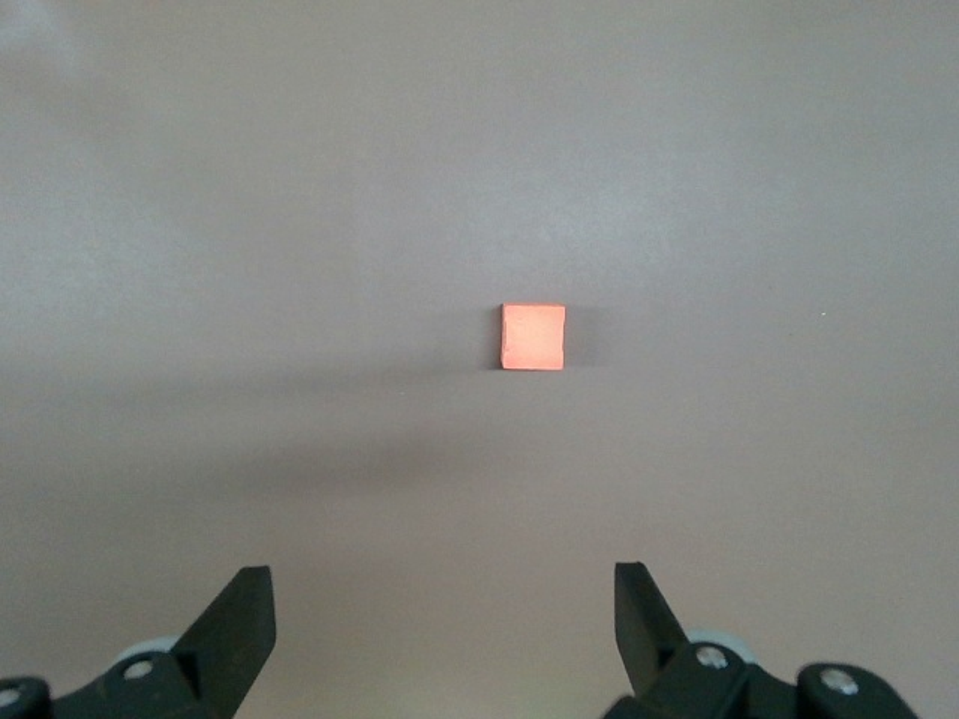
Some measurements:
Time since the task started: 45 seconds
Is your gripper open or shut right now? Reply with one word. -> Open
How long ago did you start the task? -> I started the task 45 seconds ago.
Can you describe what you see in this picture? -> A small orange-pink block sits on a plain grey surface, with two black gripper fingers showing at the bottom edge.
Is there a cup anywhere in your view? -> No, there isn't.
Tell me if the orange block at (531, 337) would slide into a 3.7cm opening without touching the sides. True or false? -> False.
